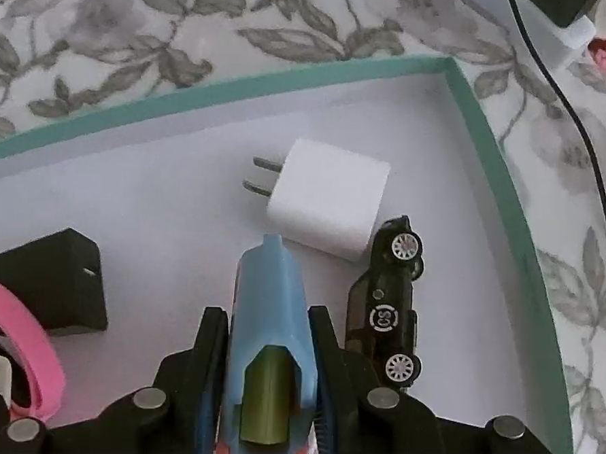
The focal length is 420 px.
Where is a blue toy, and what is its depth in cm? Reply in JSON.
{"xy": [269, 388], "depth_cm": 8.8}
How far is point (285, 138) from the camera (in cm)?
20.2
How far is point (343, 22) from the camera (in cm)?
23.2
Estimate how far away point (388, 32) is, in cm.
22.8
